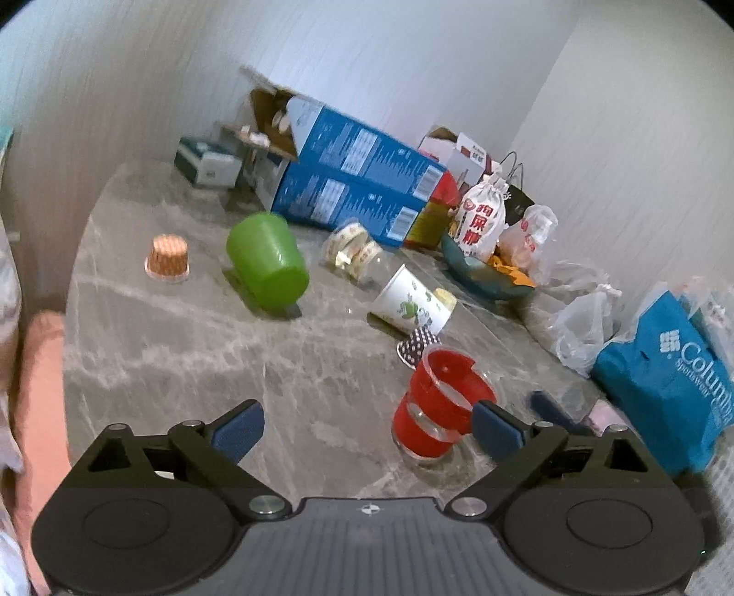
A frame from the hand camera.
> Say the depth of the red cup at (438, 403).
A: 2414 millimeters
B: 227 millimeters
C: 1098 millimeters
D: 500 millimeters
B
> Which is nearer to the camera, would you say: the grey marble table at (184, 347) or the spot at (606, 241)?
A: the grey marble table at (184, 347)
B: the spot at (606, 241)
A
> Estimate the distance between the camera and the white printed paper cup at (413, 301).
A: 175 millimeters
B: 383 millimeters
B
> Find the distance between the spot at (492, 99) and the camera.
A: 889 millimeters
B: 1396 millimeters
C: 2191 millimeters
A
